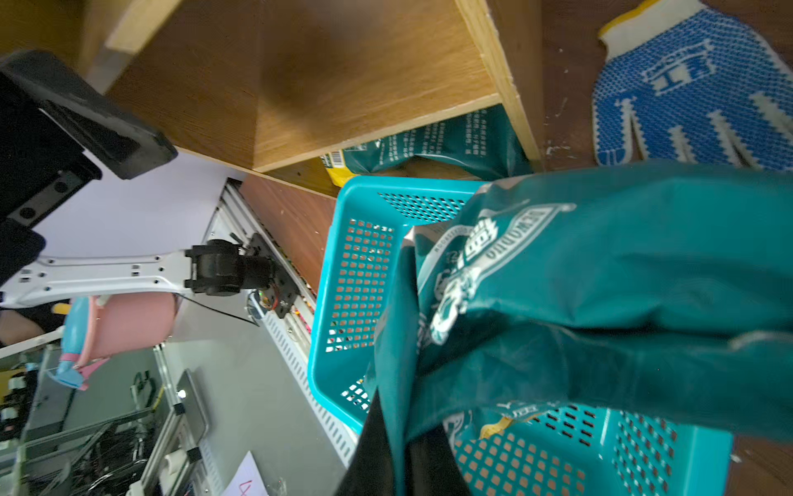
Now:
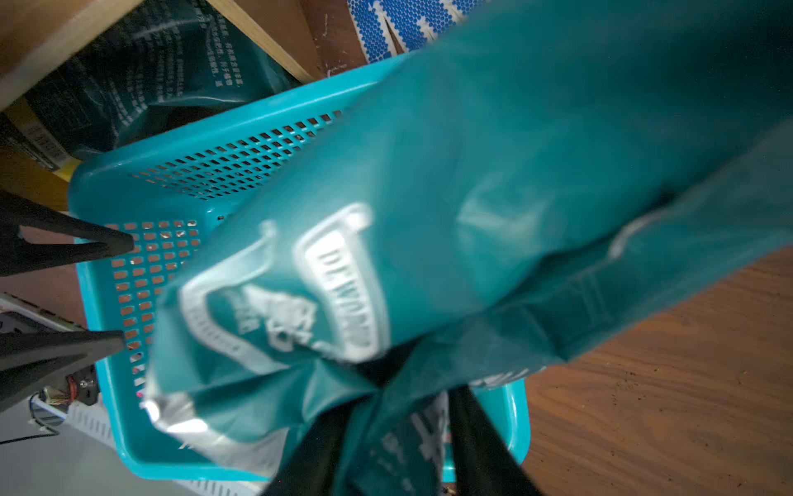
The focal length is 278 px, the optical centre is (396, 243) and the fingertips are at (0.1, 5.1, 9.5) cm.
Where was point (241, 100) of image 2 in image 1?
[479, 167]
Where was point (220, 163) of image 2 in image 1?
[434, 205]
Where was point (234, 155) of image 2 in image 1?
[446, 204]
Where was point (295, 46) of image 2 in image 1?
[535, 128]
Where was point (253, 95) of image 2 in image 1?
[490, 166]
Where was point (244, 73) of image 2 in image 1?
[488, 147]
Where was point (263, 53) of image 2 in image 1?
[513, 134]
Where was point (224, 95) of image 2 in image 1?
[468, 161]
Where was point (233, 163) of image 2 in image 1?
[441, 207]
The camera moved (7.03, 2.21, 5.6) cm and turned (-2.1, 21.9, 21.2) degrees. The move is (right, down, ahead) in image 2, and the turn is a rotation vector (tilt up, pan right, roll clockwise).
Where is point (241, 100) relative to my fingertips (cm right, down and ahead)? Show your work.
Same point in image 1: (479, 167)
Lens distortion: small
Corrected for the turn = (479, 167) rotated by (2.1, -21.9, -21.2) degrees = (338, 152)
Disparity in x = 338 - 241 = 97 px
Pixels from centre = 338 - 396 = -58 px
Depth = (focal length × move right - pixels from centre × move ahead) / disparity = (278 × 7.03 - (-58) × 5.6) / 97 = (1954.34 - (-324.8)) / 97 = 2279.14 / 97 = 23.5 cm
Right of the camera ≈ -13.1 cm
Down from the camera ≈ -11.3 cm
From the fingertips = (right, down, depth) - fingertips = (-13.1, -11.3, 23.5) - (0.1, 5.1, 9.5) = (-13.2, -16.4, 14.0) cm
Would the fingertips close on that exact spot? no
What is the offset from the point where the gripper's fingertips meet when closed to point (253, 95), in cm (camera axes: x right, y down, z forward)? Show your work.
Same point in image 1: (490, 166)
Lens distortion: small
Corrected for the turn = (490, 166) rotated by (2.1, -21.9, -21.2) degrees = (348, 149)
Disparity in x = 348 - 253 = 95 px
Pixels from centre = 348 - 396 = -48 px
Depth = (focal length × move right - pixels from centre × move ahead) / disparity = (278 × 7.03 - (-48) × 5.6) / 95 = (1954.34 - (-268.8)) / 95 = 2223.14 / 95 = 23.4 cm
Right of the camera ≈ -12.0 cm
Down from the camera ≈ -11.6 cm
From the fingertips = (right, down, depth) - fingertips = (-12.0, -11.6, 23.4) - (0.1, 5.1, 9.5) = (-12.1, -16.7, 13.9) cm
Would the fingertips close on that exact spot? no
